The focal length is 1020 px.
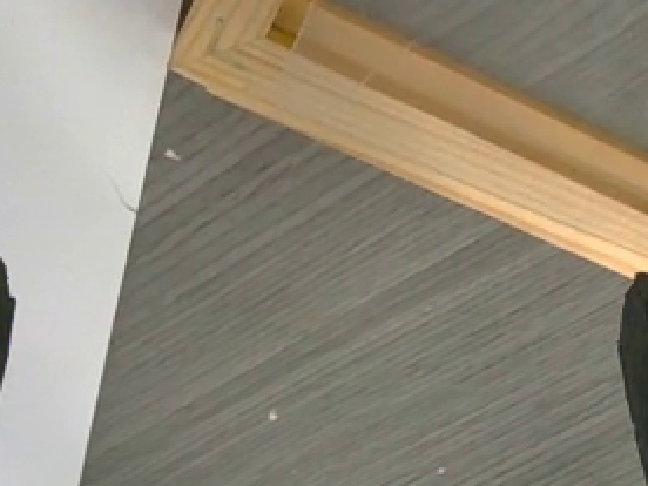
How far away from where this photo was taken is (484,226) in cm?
22.5

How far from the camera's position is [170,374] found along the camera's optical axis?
0.245 metres

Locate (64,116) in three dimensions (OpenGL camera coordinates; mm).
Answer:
(-54, 27, -210)

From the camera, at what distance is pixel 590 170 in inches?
8.37

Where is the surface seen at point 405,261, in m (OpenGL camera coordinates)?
(0.018, -0.004, -0.229)

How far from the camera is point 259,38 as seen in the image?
0.598 feet

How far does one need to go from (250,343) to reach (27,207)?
60 mm

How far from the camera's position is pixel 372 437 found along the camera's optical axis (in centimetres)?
25.5

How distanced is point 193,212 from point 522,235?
0.073m

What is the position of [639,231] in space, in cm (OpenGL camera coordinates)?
(6.5, 0.3, -20.7)

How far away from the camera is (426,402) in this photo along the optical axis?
0.819ft

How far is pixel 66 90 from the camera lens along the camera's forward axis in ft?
0.681

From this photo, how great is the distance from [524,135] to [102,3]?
0.295ft

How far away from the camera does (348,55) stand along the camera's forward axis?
0.656 ft

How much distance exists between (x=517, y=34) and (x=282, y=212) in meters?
0.063

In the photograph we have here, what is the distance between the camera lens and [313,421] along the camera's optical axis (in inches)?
9.94
